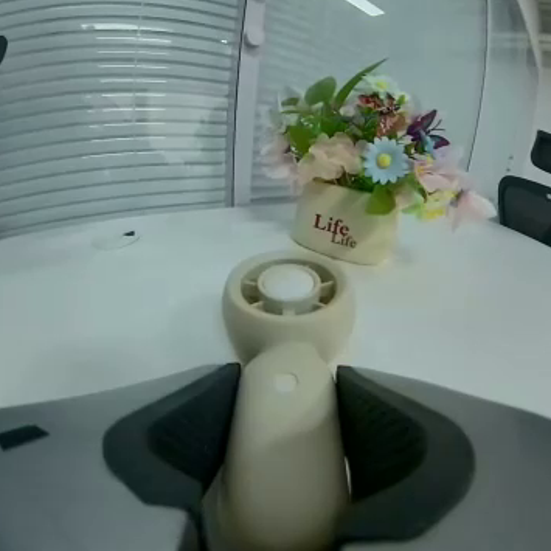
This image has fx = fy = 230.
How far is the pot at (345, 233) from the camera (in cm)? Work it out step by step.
Physical span ≈ 11.5 cm
Edge pixels: (295, 212), (395, 237)
Span in pixels = √((395 − 295)² + (237 − 212)²) = 103 px
Depth = focal length × physical span ÷ span in pixels = 230 × 11.5 ÷ 103 = 25.7 cm
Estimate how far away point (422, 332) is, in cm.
16.1
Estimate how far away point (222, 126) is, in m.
0.351
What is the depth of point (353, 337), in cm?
15.2
